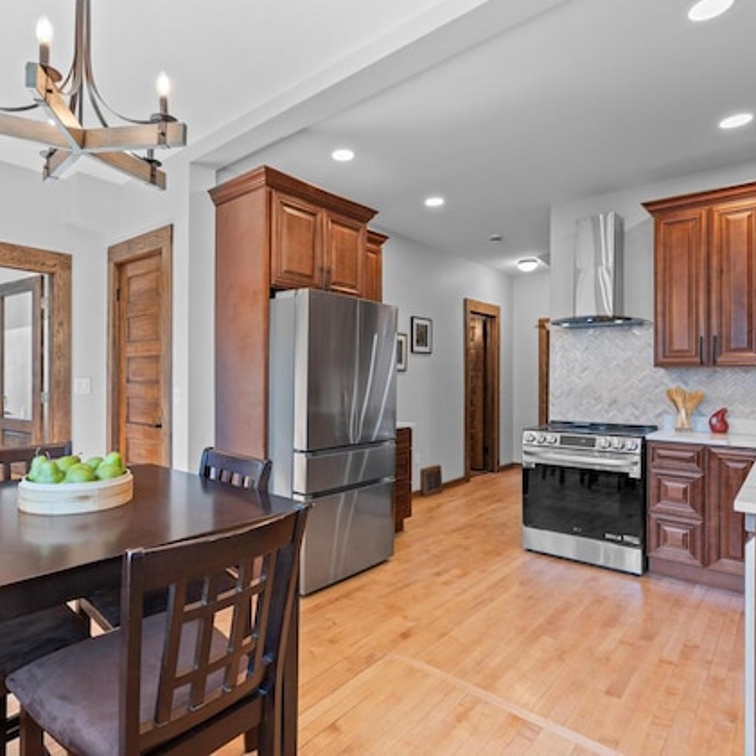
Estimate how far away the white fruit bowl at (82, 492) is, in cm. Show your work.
Edge pixels: (17, 499), (134, 490)
True size ≈ 33.8 cm
Size in the image = √((134 − 17)² + (499 − 490)²) = 117 px
Focal length ≈ 550 px
Distance = focal length × true size ÷ size in the image = 550 × 33.8 ÷ 117 = 158.9 cm
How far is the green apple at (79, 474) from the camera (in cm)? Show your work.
Edge pixels: (63, 478), (96, 477)
True size ≈ 10.1 cm
Size in the image = √((96 − 63)² + (478 − 477)²) = 33 px
Distance = focal length × true size ÷ size in the image = 550 × 10.1 ÷ 33 = 168.3 cm
